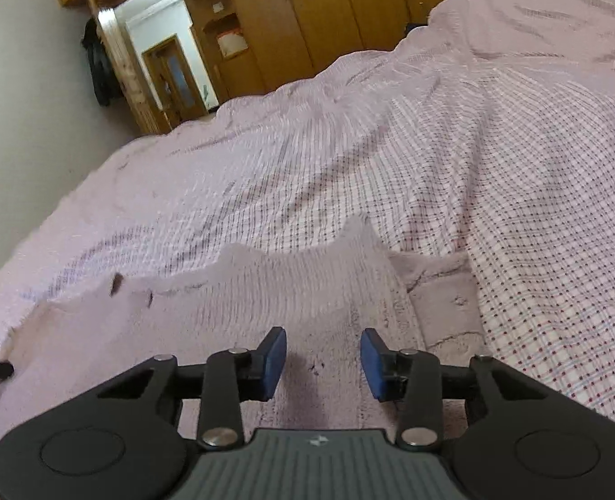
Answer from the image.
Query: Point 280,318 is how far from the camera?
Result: The distance from the camera to point 280,318 is 17.8 cm.
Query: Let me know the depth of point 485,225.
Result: Along the camera's viewing axis, point 485,225 is 21.0 cm out.
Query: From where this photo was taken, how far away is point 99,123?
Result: Along the camera's viewing axis, point 99,123 is 252.9 cm out.
